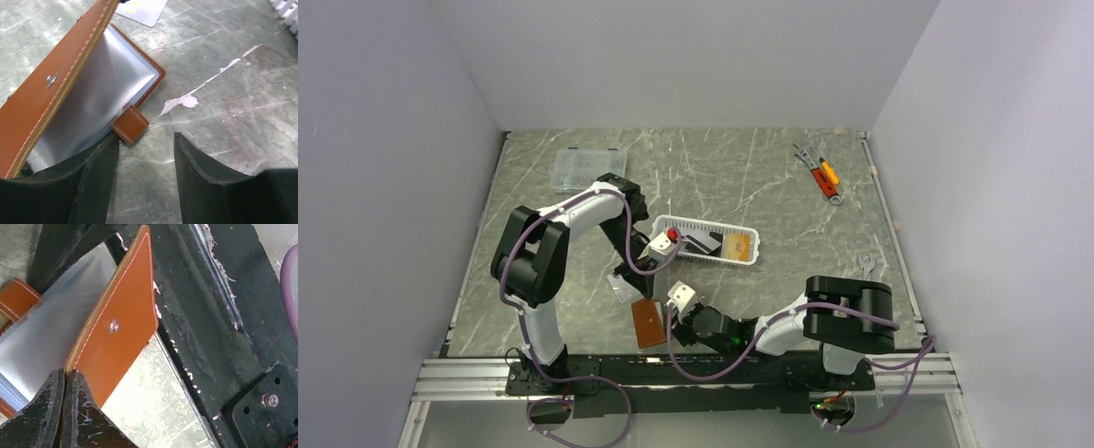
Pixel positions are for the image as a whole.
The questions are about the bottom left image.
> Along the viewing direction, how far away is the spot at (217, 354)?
31.0 cm.
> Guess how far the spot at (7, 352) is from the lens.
19.5 cm.
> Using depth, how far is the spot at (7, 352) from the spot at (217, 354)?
16.9 cm.
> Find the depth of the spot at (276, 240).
34.8 cm.
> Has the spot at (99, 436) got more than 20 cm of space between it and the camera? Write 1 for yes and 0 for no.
0
